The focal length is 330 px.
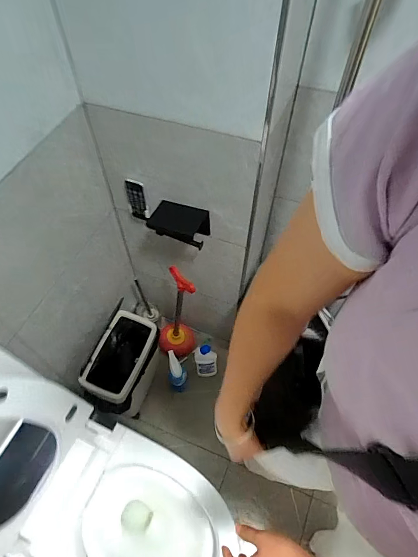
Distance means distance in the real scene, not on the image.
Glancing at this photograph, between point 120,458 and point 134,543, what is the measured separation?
289mm

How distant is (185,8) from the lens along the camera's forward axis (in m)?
0.744

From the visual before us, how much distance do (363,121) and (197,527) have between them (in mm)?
947

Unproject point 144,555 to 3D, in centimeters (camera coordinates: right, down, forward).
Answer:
(-17.2, 74.1, 75.0)

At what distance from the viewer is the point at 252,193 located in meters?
0.876

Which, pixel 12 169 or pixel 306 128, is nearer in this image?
pixel 12 169

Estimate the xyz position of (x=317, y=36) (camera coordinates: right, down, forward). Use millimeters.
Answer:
(216, -480, 801)

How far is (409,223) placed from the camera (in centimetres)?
20.0

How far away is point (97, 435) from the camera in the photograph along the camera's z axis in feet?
2.570

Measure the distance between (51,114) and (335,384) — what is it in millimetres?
966

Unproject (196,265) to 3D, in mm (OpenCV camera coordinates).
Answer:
(-48, -26, 1084)

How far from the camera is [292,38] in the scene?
0.792m

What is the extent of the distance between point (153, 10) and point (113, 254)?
0.633 metres

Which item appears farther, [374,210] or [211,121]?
[211,121]

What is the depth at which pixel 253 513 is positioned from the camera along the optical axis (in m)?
1.050

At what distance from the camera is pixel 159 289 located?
130.0 cm

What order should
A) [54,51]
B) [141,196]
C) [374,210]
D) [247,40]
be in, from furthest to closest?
[141,196], [247,40], [54,51], [374,210]

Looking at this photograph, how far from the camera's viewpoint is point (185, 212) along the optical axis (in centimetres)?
95.2

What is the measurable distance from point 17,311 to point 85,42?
615 mm

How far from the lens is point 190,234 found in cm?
96.7

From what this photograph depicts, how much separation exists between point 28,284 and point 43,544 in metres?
0.630

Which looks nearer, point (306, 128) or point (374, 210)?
point (374, 210)

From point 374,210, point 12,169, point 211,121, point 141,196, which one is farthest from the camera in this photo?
point 211,121
